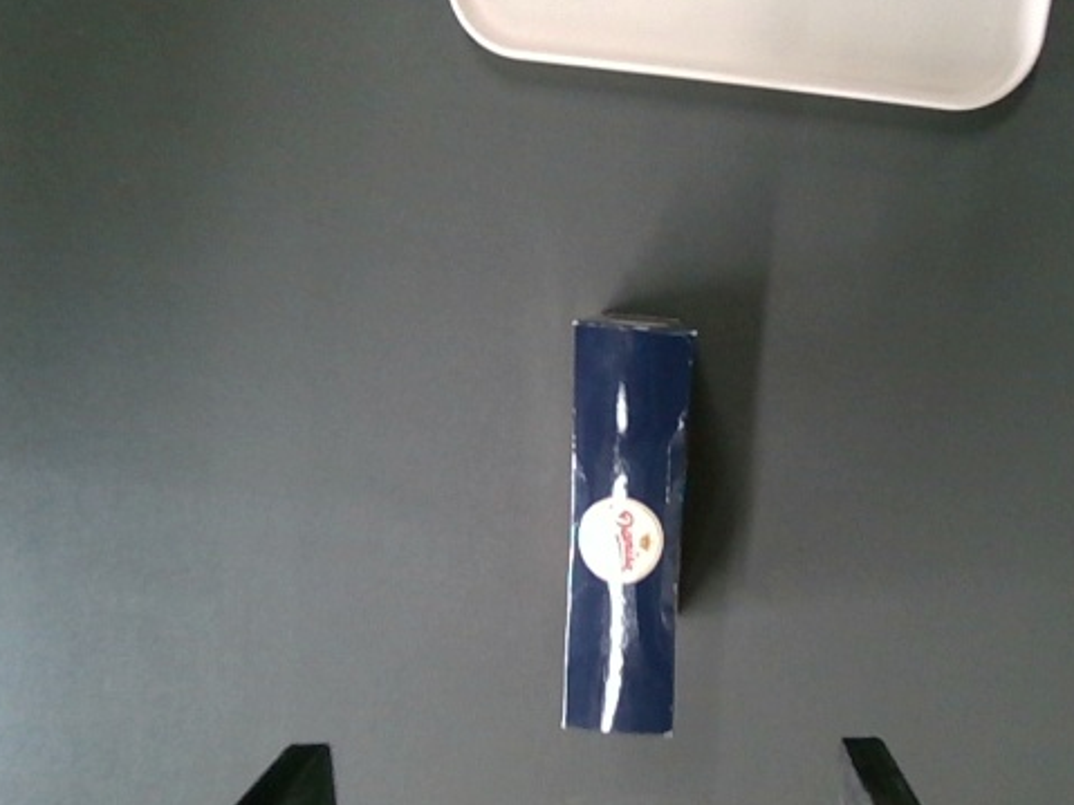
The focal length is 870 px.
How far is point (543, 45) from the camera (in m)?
0.365
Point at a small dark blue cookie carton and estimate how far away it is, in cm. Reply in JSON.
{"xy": [633, 359], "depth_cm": 27.9}
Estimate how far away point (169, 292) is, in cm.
39.5
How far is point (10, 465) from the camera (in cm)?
41.5
